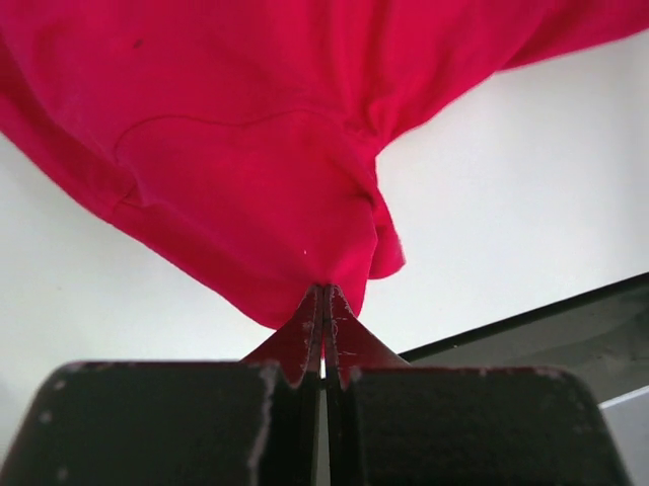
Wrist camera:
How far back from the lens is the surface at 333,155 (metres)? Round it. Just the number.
0.24
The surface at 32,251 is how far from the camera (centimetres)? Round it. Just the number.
24
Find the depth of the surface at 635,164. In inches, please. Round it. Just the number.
12
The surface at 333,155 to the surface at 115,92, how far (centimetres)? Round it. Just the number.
12
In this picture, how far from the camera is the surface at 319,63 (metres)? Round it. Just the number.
0.22
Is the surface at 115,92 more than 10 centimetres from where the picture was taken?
Yes.
